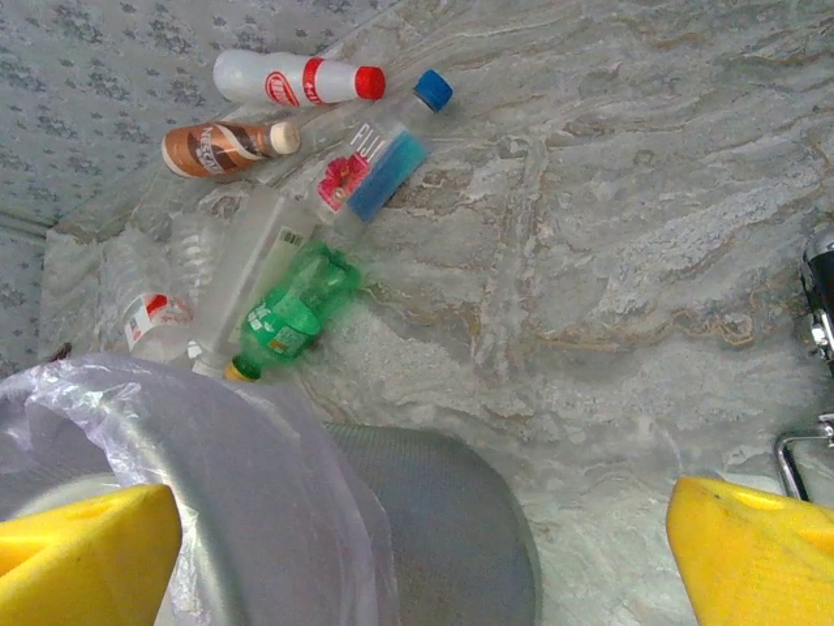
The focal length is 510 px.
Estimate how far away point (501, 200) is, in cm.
42.4
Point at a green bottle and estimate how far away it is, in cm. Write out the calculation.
Location: (319, 281)
Opposite edges: (264, 299), (313, 339)
Size in the image = sqrt((313 - 264)**2 + (339 - 299)**2) = 63 px
Physical size ~ 5.7 cm
Depth = focal length * physical size / size in the image = 510 * 5.7 / 63 = 46.1 cm
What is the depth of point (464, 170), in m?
0.447
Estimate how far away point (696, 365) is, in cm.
32.9
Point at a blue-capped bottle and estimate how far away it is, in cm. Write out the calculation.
Location: (383, 150)
Opposite edges: (323, 218), (443, 80)
Size in the image = sqrt((443 - 323)**2 + (218 - 80)**2) = 183 px
Physical size ~ 15.7 cm
Depth = focal length * physical size / size in the image = 510 * 15.7 / 183 = 43.8 cm
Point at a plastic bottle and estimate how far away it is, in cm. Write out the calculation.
Location: (288, 78)
Opposite edges: (297, 106), (301, 57)
Size in the image = sqrt((301 - 297)**2 + (106 - 57)**2) = 49 px
Physical size ~ 4.8 cm
Depth = focal length * physical size / size in the image = 510 * 4.8 / 49 = 50.0 cm
